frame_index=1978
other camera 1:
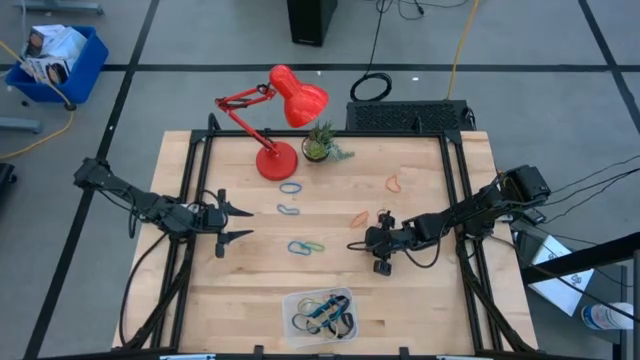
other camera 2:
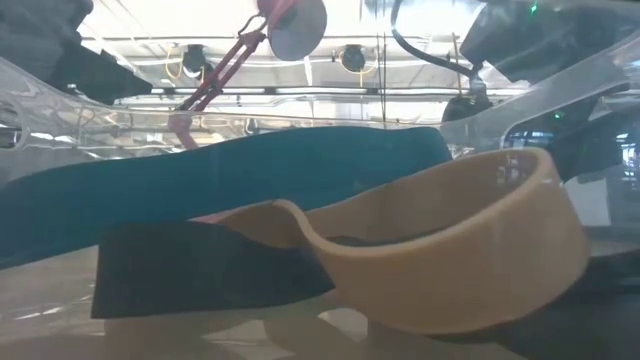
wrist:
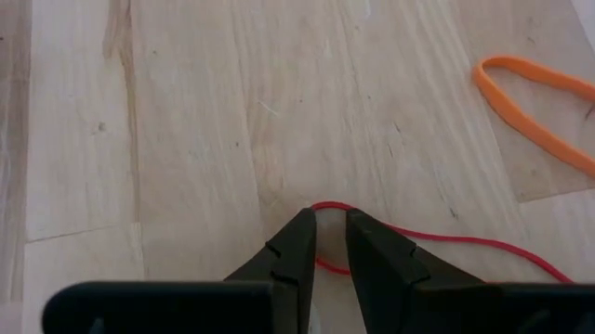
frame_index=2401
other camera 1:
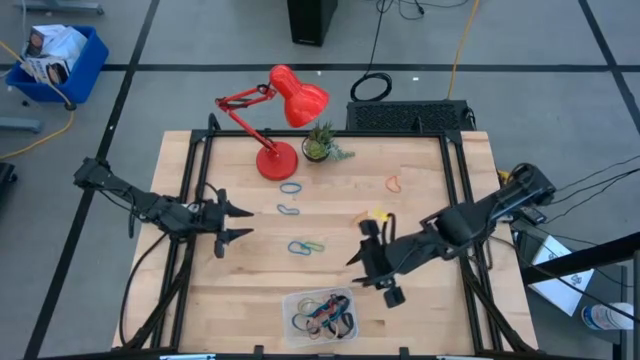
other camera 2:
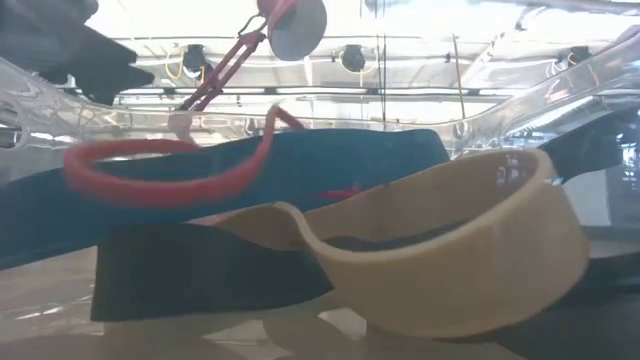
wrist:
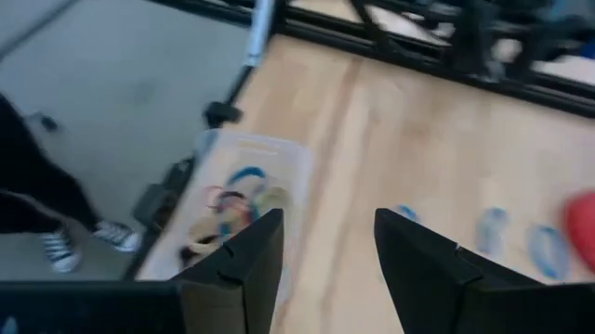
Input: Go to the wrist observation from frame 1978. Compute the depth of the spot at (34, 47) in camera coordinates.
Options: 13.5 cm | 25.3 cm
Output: 13.5 cm
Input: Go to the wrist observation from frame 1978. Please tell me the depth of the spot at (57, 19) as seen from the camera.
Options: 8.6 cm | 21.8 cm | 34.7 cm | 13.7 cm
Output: 13.7 cm
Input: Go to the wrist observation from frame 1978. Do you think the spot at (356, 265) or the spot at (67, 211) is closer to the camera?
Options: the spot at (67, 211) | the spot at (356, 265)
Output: the spot at (356, 265)
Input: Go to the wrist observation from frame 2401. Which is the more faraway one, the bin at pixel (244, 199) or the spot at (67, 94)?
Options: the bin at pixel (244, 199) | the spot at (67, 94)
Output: the spot at (67, 94)
